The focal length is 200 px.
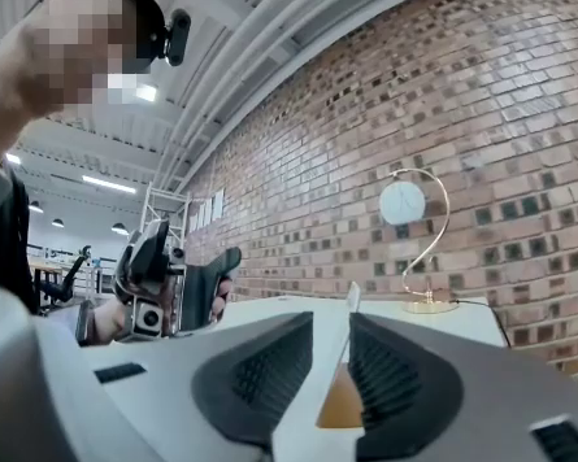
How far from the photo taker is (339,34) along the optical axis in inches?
37.59

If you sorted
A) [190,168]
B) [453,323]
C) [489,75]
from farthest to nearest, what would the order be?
1. [190,168]
2. [489,75]
3. [453,323]

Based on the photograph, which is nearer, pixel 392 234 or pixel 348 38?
pixel 392 234

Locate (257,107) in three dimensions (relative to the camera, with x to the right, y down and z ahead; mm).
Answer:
(-338, -1153, 1670)

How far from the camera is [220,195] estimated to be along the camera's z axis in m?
1.923

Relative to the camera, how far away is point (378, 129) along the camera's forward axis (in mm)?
689

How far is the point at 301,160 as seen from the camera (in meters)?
1.043

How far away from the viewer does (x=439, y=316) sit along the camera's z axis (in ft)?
1.087

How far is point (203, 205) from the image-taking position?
233.6cm

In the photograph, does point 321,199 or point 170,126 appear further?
point 170,126

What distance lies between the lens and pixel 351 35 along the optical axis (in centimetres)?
88.2

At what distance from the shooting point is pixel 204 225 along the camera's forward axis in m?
2.170

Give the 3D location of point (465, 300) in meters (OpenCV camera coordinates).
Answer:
(0.468, 0.207, 0.387)

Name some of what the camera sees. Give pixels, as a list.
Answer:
- stand [350, 310]

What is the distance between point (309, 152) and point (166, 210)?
304.6cm

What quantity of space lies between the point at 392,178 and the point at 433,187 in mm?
155

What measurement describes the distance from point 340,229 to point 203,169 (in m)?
2.537

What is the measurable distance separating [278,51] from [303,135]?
106.4 centimetres
